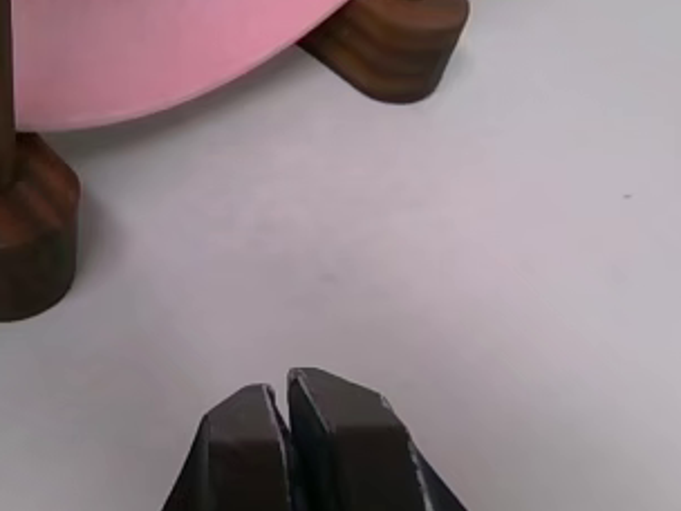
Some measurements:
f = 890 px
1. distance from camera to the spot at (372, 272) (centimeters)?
16.8 cm
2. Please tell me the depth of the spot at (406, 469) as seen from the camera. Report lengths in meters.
0.072 m
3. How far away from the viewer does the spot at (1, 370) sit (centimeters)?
13.5 cm
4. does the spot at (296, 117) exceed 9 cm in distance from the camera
yep
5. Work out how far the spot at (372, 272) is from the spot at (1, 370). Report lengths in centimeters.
7.0 cm
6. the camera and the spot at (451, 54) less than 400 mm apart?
yep
